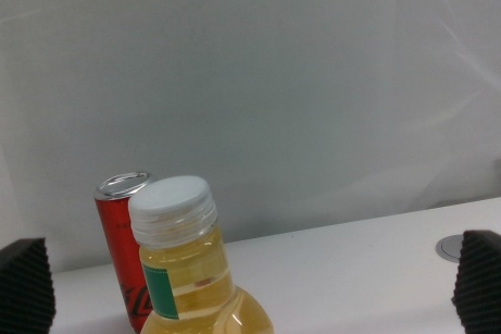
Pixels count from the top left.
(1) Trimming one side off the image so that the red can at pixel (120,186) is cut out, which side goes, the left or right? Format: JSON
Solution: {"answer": "left"}
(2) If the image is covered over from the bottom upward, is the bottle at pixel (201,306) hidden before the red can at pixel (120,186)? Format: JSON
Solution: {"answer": "yes"}
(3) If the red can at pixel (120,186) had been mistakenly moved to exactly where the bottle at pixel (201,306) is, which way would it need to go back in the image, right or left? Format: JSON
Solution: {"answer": "left"}
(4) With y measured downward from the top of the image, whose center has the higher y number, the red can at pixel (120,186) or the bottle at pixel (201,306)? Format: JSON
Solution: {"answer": "the bottle"}
